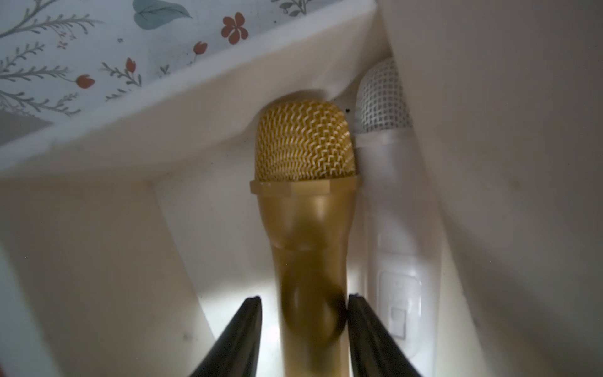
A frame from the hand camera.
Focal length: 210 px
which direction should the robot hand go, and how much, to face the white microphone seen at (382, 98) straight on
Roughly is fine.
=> right: 31 millimeters; up: 80 millimeters
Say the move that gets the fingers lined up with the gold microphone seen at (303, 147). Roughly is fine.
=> right: 1 millimeter; up: 65 millimeters
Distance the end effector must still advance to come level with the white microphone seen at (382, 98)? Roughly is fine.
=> 25 millimeters
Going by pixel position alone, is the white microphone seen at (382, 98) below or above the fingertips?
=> above
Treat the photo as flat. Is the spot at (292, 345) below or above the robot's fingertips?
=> below
